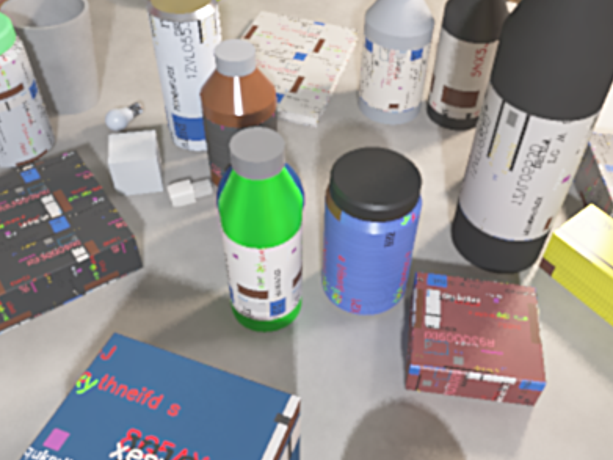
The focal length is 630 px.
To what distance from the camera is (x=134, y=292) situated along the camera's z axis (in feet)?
1.53

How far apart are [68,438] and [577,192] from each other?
17.39 inches

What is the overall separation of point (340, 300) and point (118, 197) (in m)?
0.21

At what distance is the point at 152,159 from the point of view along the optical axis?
0.51 metres

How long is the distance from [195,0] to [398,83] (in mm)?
193

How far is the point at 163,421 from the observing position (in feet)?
1.01

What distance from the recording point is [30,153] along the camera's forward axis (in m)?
0.55

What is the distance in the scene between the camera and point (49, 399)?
41.3 centimetres

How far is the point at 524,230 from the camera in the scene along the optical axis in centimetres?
44.1

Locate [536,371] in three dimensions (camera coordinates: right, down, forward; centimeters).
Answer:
(14.6, 9.0, 38.8)

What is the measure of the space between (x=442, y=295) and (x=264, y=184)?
0.15 metres

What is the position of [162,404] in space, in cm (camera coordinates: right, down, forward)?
(-6.8, 8.3, 31.3)

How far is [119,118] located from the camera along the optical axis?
576mm

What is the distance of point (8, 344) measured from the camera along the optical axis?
1.441 ft

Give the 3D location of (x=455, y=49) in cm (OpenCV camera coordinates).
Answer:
(13.1, -16.0, 53.9)

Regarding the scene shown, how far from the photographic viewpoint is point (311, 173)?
0.56 metres
